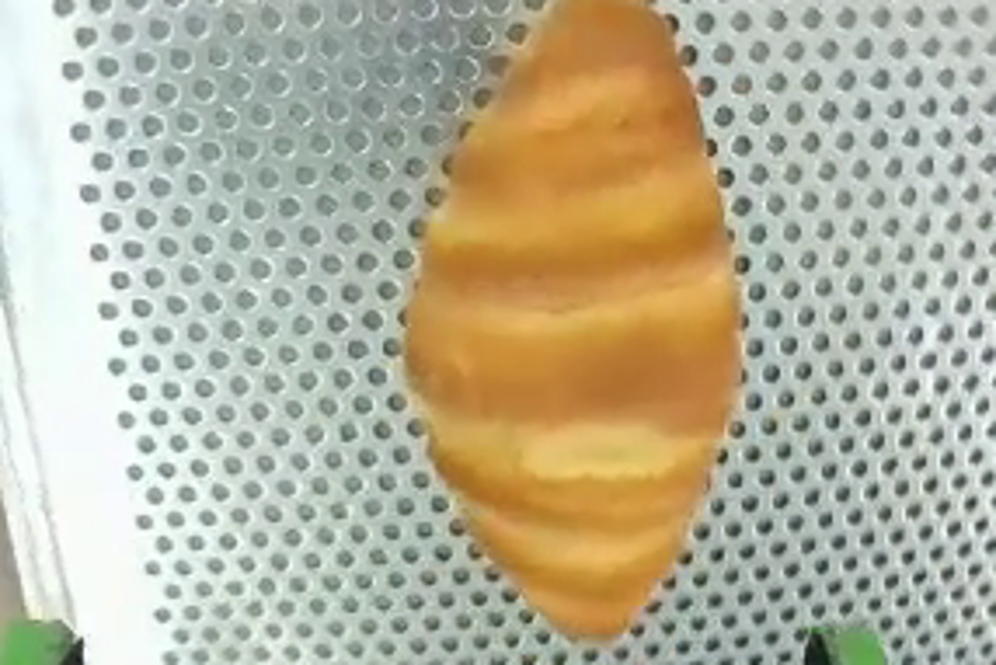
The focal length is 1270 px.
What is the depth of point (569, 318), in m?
0.24
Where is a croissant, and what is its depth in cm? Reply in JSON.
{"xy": [572, 304], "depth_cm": 23.9}
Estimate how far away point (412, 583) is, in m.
0.31
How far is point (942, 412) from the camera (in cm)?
29.9
